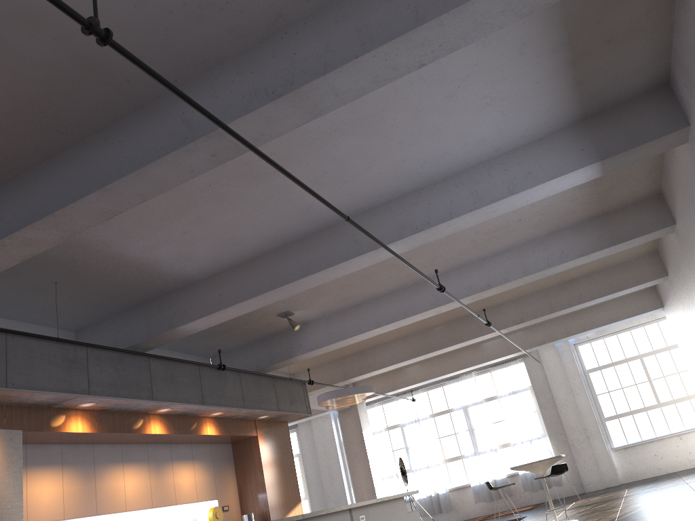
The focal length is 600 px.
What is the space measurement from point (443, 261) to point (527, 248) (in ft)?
4.21

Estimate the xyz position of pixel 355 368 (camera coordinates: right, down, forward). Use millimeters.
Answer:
(-363, 2030, 12827)

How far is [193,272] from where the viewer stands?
7378 mm

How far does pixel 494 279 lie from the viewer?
9.12 metres

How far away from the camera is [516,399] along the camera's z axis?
662 inches

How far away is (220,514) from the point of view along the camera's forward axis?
929cm

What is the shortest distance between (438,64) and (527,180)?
1885mm

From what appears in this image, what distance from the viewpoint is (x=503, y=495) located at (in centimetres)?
1607

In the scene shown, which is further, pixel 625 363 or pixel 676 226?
pixel 625 363

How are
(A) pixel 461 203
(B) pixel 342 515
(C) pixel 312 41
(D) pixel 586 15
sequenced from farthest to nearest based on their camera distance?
(B) pixel 342 515 → (A) pixel 461 203 → (D) pixel 586 15 → (C) pixel 312 41

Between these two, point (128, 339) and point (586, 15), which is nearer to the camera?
point (586, 15)

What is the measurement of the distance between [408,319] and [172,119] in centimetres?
590

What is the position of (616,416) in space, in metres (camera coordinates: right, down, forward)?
(6.46, 3.78, 15.92)

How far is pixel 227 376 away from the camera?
9332 millimetres

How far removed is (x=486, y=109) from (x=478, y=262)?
13.1 ft

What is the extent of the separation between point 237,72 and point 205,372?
5668 mm

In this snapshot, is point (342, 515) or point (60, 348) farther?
point (342, 515)

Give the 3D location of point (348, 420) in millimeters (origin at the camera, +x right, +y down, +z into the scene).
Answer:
(-633, 3802, 15577)

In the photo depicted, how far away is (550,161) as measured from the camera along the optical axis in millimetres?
6168

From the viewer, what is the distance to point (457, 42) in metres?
3.91

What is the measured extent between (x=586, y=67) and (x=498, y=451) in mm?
13382

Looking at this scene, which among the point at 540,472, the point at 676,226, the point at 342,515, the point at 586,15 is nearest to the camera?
the point at 586,15

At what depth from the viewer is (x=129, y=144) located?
4490 mm
